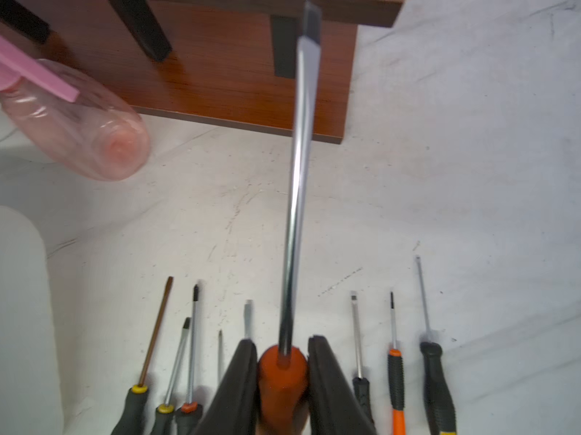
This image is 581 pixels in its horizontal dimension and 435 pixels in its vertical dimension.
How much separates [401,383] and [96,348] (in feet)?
1.00

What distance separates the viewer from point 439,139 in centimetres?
28.8

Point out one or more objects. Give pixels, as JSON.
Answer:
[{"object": "orange-handled screwdriver", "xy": [295, 187]}]

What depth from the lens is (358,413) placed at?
0.07 meters

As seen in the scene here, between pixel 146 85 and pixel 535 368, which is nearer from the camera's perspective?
pixel 535 368

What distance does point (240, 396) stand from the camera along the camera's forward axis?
6.8 cm

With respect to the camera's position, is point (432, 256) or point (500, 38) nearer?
point (432, 256)

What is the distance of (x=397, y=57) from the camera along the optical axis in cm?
30.7

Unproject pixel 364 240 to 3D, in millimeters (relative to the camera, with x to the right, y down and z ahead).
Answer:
(80, 23, 269)

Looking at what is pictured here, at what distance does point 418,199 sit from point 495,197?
8.3 centimetres

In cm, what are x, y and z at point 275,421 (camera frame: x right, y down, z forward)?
(-0.4, 5.2, 6.7)

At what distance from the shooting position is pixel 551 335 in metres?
0.25

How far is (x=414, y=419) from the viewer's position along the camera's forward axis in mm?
239

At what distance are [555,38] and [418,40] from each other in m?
0.16

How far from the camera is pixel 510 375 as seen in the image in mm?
245

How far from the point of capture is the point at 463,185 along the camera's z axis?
0.916 ft

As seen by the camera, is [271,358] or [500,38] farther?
[500,38]

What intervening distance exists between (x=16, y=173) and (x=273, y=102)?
32.3cm
